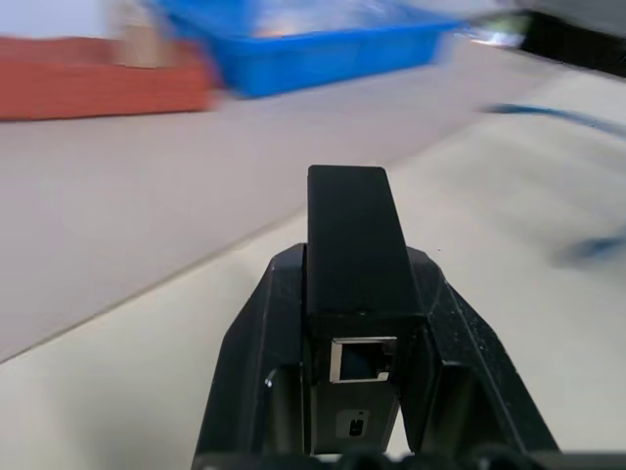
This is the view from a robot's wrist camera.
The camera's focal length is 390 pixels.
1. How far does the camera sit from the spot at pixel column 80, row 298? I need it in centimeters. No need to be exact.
19 cm
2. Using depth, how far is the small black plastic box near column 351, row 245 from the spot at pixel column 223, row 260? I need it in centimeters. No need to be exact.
16 cm
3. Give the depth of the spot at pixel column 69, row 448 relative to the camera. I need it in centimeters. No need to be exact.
14 cm
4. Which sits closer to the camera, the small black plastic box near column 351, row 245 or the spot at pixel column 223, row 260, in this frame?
the small black plastic box near column 351, row 245
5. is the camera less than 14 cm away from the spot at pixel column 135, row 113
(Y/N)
N
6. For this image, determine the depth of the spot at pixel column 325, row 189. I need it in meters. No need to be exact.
0.08 m
